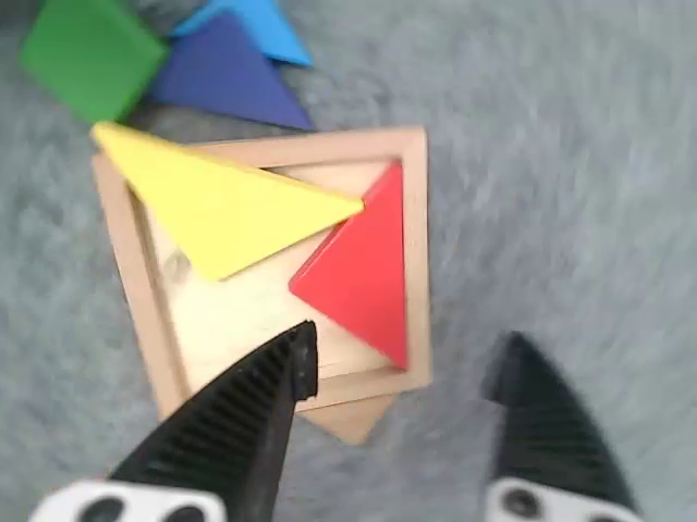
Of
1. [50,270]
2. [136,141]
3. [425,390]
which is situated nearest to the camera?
[136,141]

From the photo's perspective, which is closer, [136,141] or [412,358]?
[136,141]

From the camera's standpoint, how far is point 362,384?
0.226 m

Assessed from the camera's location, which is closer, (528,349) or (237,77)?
(528,349)

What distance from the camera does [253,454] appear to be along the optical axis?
0.086m

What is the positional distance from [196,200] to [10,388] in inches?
4.59

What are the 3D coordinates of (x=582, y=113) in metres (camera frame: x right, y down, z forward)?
(0.095, -0.063, 0.211)

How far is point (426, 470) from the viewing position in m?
0.265

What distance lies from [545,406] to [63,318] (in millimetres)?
185

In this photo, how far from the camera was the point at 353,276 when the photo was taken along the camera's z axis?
0.206 meters

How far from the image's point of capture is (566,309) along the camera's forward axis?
24.6cm

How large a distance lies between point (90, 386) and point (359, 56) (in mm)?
176

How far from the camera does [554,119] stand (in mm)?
209

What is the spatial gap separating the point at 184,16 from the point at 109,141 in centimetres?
5.0

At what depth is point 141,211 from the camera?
7.34 inches

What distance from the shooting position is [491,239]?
224 millimetres

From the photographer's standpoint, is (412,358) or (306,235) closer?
(306,235)

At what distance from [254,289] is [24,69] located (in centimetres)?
11.2

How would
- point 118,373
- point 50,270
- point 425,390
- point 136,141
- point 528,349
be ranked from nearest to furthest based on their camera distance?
point 528,349 < point 136,141 < point 50,270 < point 118,373 < point 425,390

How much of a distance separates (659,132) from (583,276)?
0.073 metres

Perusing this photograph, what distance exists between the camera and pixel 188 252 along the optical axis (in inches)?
7.36

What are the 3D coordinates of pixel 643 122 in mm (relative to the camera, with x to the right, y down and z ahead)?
(126, -62, 218)

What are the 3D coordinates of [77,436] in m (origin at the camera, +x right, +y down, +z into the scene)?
(-0.124, 0.078, 0.218)
